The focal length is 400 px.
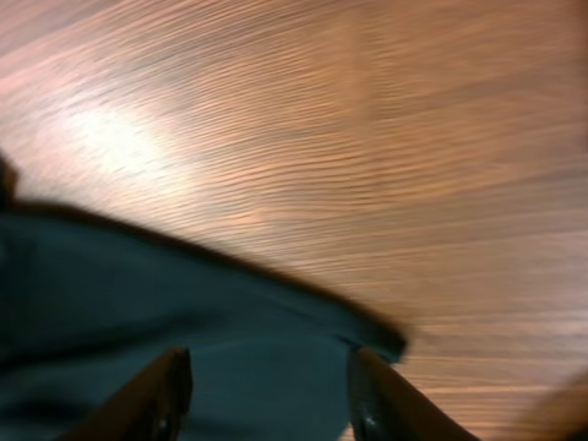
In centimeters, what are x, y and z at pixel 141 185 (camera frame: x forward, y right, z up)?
(25.6, -10.1, 2.3)

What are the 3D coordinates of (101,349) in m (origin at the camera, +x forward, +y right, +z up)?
(0.307, -0.154, -0.103)

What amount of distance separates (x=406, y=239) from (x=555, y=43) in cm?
11.3

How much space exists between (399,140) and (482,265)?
81mm

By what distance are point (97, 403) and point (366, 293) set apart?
0.255m

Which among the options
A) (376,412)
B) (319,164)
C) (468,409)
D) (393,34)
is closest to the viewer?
(376,412)

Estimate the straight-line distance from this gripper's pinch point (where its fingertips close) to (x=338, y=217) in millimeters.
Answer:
145

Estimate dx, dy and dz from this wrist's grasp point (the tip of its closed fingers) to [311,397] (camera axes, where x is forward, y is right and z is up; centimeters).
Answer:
(17.7, 1.8, -8.6)

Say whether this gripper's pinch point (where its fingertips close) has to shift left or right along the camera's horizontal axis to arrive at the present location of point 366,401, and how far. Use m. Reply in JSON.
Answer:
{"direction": "right", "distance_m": 0.021}

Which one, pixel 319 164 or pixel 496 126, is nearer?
pixel 496 126

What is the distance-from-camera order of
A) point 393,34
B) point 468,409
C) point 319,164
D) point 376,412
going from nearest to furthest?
1. point 376,412
2. point 393,34
3. point 319,164
4. point 468,409

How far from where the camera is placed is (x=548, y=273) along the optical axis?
0.701 ft

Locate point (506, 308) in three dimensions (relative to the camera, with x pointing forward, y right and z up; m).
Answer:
(0.224, 0.116, -0.048)

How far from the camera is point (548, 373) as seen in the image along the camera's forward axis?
0.229 metres

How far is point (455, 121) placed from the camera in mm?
203

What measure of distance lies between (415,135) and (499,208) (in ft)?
0.187

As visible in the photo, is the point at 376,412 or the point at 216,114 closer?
the point at 376,412

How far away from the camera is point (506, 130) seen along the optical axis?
0.199m

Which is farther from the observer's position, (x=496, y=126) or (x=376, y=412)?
(x=496, y=126)

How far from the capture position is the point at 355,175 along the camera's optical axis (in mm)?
222

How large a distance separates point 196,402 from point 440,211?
22.5 cm

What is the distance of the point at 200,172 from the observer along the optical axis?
24.3cm

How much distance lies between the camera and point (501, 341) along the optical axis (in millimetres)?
230

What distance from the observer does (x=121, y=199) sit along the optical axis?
263 millimetres

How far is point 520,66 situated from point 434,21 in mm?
45

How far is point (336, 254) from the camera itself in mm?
238

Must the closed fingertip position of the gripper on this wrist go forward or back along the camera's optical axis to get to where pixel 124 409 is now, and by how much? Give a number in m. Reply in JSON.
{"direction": "back", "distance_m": 0.035}
